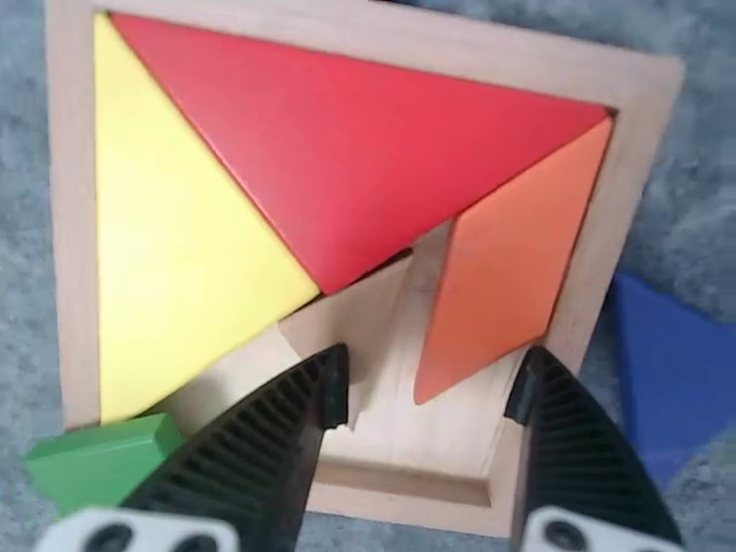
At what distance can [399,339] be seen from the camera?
0.426 ft

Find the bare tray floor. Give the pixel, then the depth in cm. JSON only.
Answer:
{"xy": [385, 334], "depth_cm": 12.9}

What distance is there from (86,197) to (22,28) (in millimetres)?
35

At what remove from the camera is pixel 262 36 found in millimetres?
102

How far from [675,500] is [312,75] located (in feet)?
0.48

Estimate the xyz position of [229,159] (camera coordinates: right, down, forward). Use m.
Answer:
(-0.032, -0.025, 0.111)

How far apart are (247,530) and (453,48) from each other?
9.2 centimetres

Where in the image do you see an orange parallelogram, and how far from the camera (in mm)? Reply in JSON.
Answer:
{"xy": [506, 259], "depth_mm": 119}

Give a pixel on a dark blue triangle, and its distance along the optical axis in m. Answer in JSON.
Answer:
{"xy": [673, 368], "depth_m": 0.126}

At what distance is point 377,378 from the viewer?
0.13 m

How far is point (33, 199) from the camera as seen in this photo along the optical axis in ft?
0.38

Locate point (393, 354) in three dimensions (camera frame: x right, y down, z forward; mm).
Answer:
(4, 20, 132)

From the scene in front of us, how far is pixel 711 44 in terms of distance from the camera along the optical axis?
0.340 ft

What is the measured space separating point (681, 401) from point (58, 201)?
0.15 m

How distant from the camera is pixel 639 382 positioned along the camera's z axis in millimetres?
127

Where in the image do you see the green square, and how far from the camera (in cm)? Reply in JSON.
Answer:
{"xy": [98, 459], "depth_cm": 12.8}

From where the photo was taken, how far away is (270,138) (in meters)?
0.11

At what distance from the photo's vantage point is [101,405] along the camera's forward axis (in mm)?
134

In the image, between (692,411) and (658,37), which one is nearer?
(658,37)

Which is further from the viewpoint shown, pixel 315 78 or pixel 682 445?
pixel 682 445

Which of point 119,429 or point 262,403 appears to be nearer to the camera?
point 262,403
